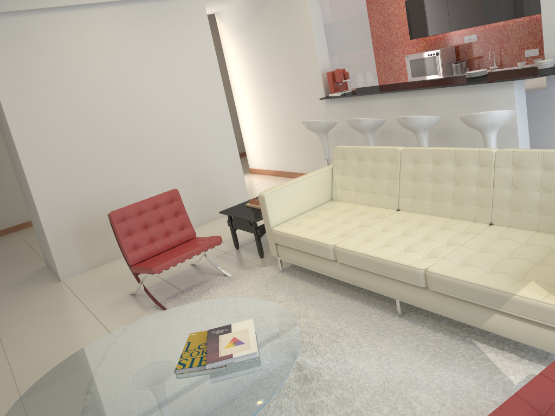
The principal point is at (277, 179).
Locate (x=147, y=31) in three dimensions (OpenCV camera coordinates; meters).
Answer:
(-1.49, -1.70, 5.50)

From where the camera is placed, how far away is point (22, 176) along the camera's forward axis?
508 centimetres

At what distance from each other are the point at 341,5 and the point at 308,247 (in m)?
4.27

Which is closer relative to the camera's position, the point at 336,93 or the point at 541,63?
the point at 541,63

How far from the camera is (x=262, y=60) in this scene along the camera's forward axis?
23.8 feet

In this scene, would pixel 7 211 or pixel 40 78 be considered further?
pixel 7 211

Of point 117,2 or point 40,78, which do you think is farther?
point 117,2

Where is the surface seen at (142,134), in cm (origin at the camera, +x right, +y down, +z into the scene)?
(-156, -52, 555)

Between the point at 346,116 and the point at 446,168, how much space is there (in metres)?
2.86

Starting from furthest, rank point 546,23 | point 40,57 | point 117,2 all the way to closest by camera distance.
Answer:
point 117,2 > point 40,57 > point 546,23

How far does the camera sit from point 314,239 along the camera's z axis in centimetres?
361

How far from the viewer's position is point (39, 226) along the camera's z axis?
5.17 meters

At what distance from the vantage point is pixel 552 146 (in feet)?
16.0

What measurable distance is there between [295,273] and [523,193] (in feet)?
6.29

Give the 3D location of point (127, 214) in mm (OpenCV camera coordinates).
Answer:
(-1332, 312, 4266)

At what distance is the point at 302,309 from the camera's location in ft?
11.5

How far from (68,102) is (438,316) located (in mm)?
4158

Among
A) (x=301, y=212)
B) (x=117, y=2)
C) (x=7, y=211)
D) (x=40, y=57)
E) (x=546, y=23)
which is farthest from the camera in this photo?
(x=7, y=211)

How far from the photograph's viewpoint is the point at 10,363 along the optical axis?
3.64m

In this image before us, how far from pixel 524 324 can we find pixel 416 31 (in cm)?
676

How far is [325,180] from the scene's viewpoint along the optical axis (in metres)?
4.40

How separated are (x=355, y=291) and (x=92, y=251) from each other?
10.3 feet

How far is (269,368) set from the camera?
2245 mm
